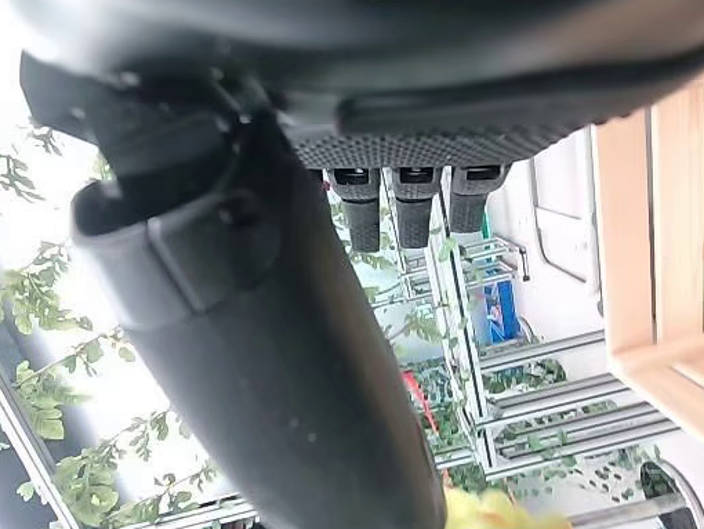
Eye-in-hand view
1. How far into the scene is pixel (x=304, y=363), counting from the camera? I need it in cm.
5.8 centimetres
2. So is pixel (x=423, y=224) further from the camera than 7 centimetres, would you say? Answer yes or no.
yes
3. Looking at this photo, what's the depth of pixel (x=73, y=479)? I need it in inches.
42.4 inches
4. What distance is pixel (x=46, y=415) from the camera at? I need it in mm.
1036 millimetres
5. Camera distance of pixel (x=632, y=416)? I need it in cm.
101.2 centimetres
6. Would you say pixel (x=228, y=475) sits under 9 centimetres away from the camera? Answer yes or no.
yes
